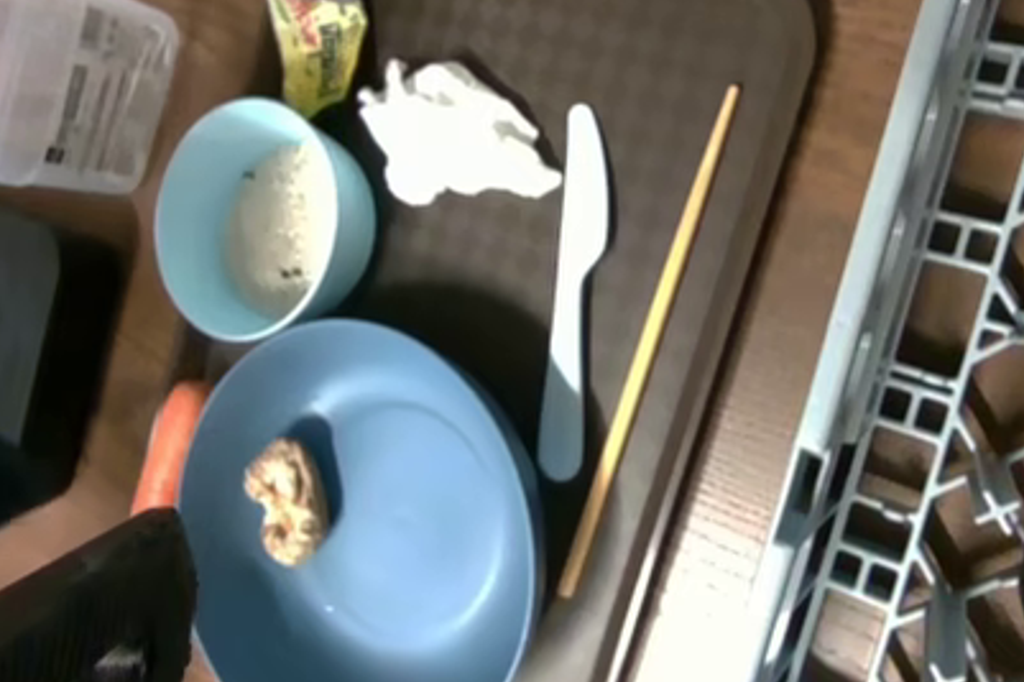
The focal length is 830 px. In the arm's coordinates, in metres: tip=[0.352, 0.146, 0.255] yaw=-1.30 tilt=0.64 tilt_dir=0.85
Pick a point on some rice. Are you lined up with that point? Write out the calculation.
Rice: at (279, 231)
Going straight down, the gripper lands at: (824, 441)
Gap right in the picture ~ -0.291 m
Gap up in the picture ~ 0.087 m
Picture right, in the arm's axes = (cos(yaw), sin(yaw)) = (cos(-1.30), sin(-1.30)) = (0.267, -0.964)
Picture up, in the arm's axes = (-sin(yaw), cos(yaw)) = (0.964, 0.267)
Move = gap right * picture right + gap up * picture up = -0.291 * (0.267, -0.964) + 0.087 * (0.964, 0.267) = (0.006, 0.304) m
New position = tip + move = (0.352, 0.146) + (0.006, 0.304) = (0.358, 0.450) m
Distance to move = sqrt(0.006**2 + 0.304**2) = 0.304 m
Lined up (within 0.02 m)? 0.304 >= 0.02, so no
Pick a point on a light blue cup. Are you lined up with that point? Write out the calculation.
Light blue cup: at (246, 128)
Going straight down, the gripper lands at: (824, 441)
Gap right in the picture ~ -0.295 m
Gap up in the picture ~ 0.137 m
Picture right, in the arm's axes = (cos(yaw), sin(yaw)) = (cos(-1.30), sin(-1.30)) = (0.267, -0.964)
Picture up, in the arm's axes = (-sin(yaw), cos(yaw)) = (0.964, 0.267)
Move = gap right * picture right + gap up * picture up = -0.295 * (0.267, -0.964) + 0.137 * (0.964, 0.267) = (0.053, 0.321) m
New position = tip + move = (0.352, 0.146) + (0.053, 0.321) = (0.405, 0.467) m
Distance to move = sqrt(0.053**2 + 0.321**2) = 0.325 m
Lined up (within 0.02 m)? 0.325 >= 0.02, so no
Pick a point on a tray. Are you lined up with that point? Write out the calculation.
Tray: at (614, 14)
Going straight down, the gripper lands at: (824, 441)
Gap right in the picture ~ -0.106 m
Gap up in the picture ~ 0.182 m
Picture right, in the arm's axes = (cos(yaw), sin(yaw)) = (cos(-1.30), sin(-1.30)) = (0.267, -0.964)
Picture up, in the arm's axes = (-sin(yaw), cos(yaw)) = (0.964, 0.267)
Move = gap right * picture right + gap up * picture up = -0.106 * (0.267, -0.964) + 0.182 * (0.964, 0.267) = (0.147, 0.151) m
New position = tip + move = (0.352, 0.146) + (0.147, 0.151) = (0.499, 0.297) m
Distance to move = sqrt(0.147**2 + 0.151**2) = 0.211 m
Lined up (within 0.02 m)? 0.211 >= 0.02, so no
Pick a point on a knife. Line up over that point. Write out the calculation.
Knife: at (586, 203)
Going straight down, the gripper lands at: (824, 441)
Gap right in the picture ~ -0.118 m
Gap up in the picture ~ 0.093 m
Picture right, in the arm's axes = (cos(yaw), sin(yaw)) = (cos(-1.30), sin(-1.30)) = (0.267, -0.964)
Picture up, in the arm's axes = (-sin(yaw), cos(yaw)) = (0.964, 0.267)
Move = gap right * picture right + gap up * picture up = -0.118 * (0.267, -0.964) + 0.093 * (0.964, 0.267) = (0.058, 0.139) m
New position = tip + move = (0.352, 0.146) + (0.058, 0.139) = (0.410, 0.285) m
Distance to move = sqrt(0.058**2 + 0.139**2) = 0.151 m
Lined up before the move (within 0.02 m)? 0.151 >= 0.02, so no
